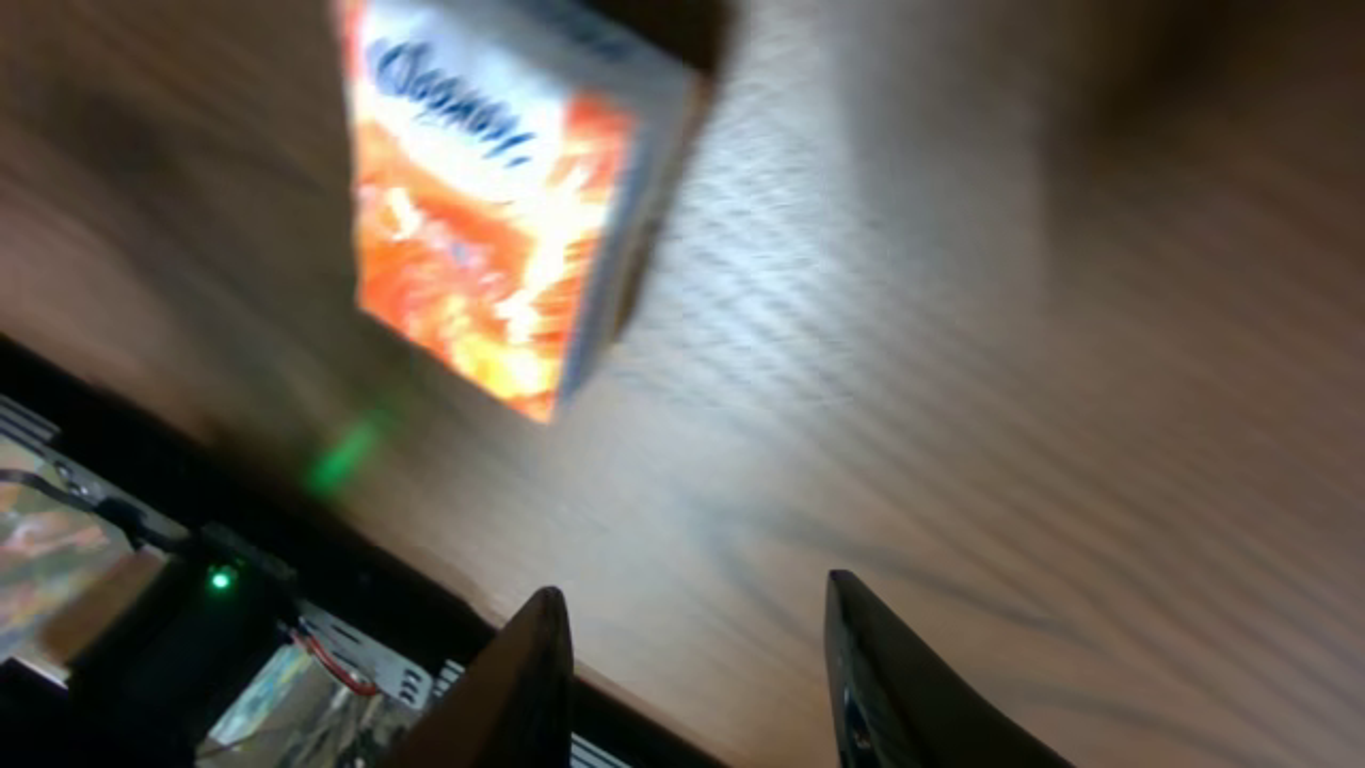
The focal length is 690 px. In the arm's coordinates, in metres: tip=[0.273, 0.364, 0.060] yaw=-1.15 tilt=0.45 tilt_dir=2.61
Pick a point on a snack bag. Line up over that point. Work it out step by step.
Snack bag: at (519, 107)
Going straight down, the gripper lands at: (802, 349)
Offset right in the image ~ -0.041 m
Offset up in the image ~ 0.055 m
Image right, in the arm's axes = (cos(yaw), sin(yaw)) = (cos(-1.15), sin(-1.15)) = (0.408, -0.913)
Image up, in the arm's axes = (-sin(yaw), cos(yaw)) = (0.913, 0.408)
Move = offset right * image right + offset up * image up = -0.041 * (0.408, -0.913) + 0.055 * (0.913, 0.408) = (0.033, 0.060) m
New position = tip + move = (0.273, 0.364) + (0.033, 0.060) = (0.306, 0.424) m
Distance to move = sqrt(0.033**2 + 0.060**2) = 0.068 m
Lined up before the move (within 0.02 m)? 0.068 >= 0.02, so no
